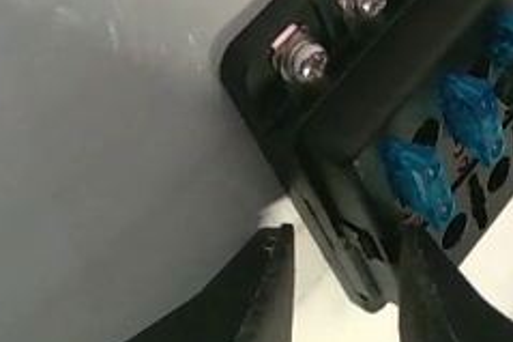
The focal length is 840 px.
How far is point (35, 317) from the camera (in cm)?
11.8
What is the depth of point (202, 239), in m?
0.139
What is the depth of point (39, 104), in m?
0.105
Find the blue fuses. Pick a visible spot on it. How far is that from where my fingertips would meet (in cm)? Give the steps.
Where the fingertips would meet: pixel (308, 234), depth: about 15.0 cm
Blue fuses: pixel (473, 127), depth: about 13.7 cm
Forward = object depth - fingertip depth = 13.7 - 15.0 = -1.3 cm
Right of the fingertips: about 2.7 cm
Down from the fingertips: about -1.9 cm
Straight-line distance = sqrt(forward^2 + right^2 + down^2) = sqrt((-1.3)^2 + 2.7^2 + (-1.9)^2) = 3.5 cm
